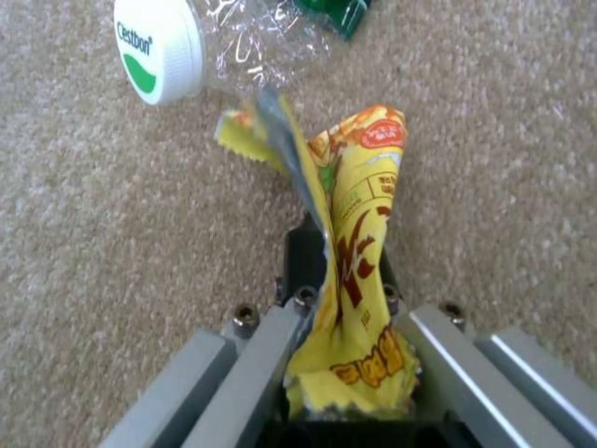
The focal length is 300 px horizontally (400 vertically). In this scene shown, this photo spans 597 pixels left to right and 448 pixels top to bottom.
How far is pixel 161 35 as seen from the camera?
0.111m

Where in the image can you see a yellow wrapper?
(352, 249)

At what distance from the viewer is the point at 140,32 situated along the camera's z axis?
11.7cm
